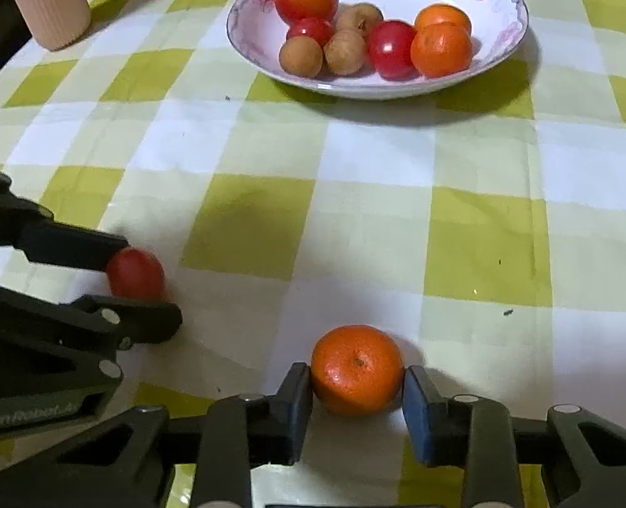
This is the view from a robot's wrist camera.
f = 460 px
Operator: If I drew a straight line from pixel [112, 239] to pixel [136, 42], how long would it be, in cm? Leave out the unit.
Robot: 21.1
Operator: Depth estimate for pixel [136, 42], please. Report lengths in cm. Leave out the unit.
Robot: 32.3
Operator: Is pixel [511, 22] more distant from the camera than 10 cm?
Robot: yes
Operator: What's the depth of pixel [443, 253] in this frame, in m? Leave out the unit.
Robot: 0.198
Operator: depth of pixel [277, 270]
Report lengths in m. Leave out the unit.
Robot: 0.206
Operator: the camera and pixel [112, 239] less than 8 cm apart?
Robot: no
